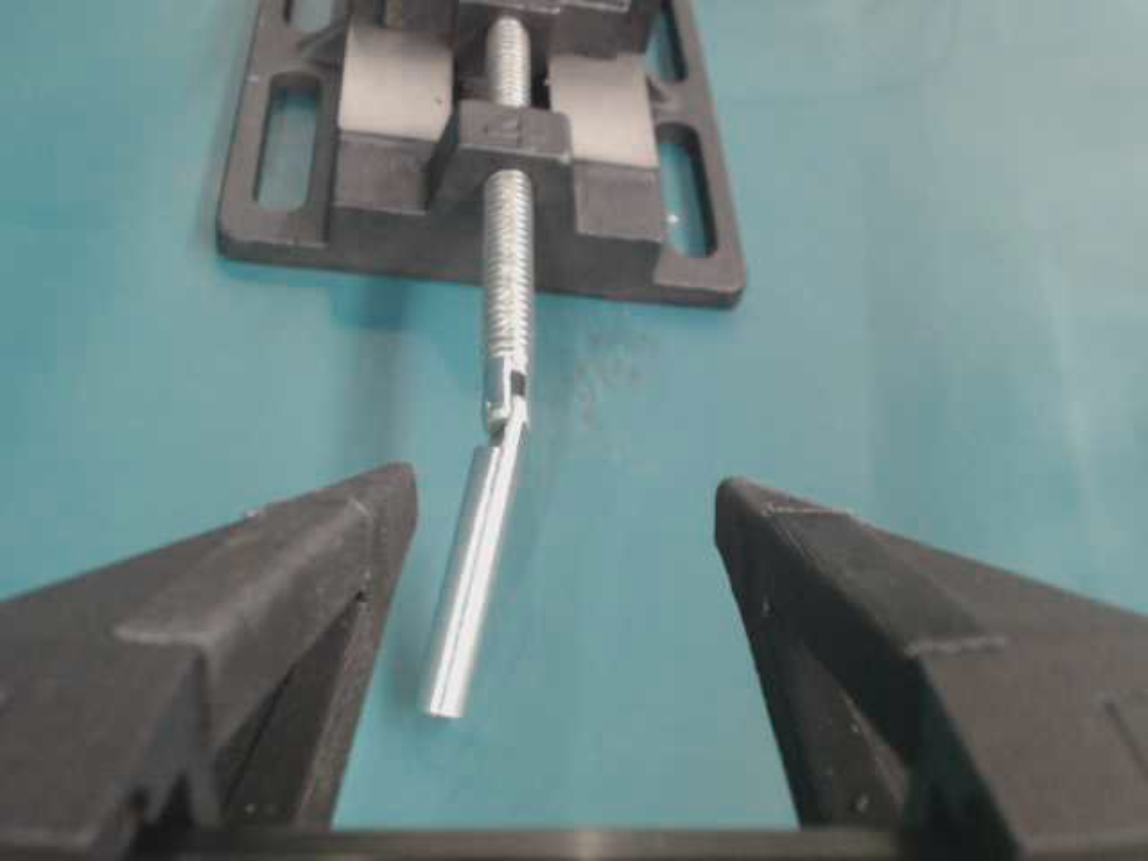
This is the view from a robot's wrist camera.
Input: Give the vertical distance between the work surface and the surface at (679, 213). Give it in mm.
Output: 0 millimetres.
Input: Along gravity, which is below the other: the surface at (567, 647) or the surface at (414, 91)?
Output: The surface at (567, 647).
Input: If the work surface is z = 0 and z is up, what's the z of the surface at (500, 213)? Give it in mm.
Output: 45 millimetres.
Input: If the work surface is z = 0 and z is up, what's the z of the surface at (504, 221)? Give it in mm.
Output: 46 millimetres.
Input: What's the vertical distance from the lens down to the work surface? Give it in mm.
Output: 258 millimetres.
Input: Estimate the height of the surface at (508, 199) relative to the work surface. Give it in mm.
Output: 46 millimetres.
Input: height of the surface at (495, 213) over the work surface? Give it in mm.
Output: 44 millimetres.
